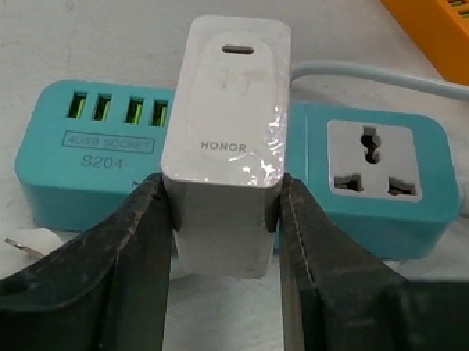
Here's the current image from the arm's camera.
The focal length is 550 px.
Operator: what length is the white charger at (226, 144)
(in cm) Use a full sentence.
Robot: In the real world, the longest dimension of the white charger at (226, 144) is about 7.0 cm.
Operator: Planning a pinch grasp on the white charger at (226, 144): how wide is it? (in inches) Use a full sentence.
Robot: The estimated width of the white charger at (226, 144) is 1.1 in.
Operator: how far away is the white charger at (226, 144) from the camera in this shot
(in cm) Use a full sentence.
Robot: From the viewpoint of this photo, the white charger at (226, 144) is 12.7 cm away.
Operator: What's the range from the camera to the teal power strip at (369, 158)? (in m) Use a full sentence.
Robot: Measured from the camera, the teal power strip at (369, 158) is 0.208 m away.
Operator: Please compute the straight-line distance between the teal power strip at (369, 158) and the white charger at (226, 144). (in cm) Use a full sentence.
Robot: A straight line from the teal power strip at (369, 158) to the white charger at (226, 144) would be 9.6 cm long.
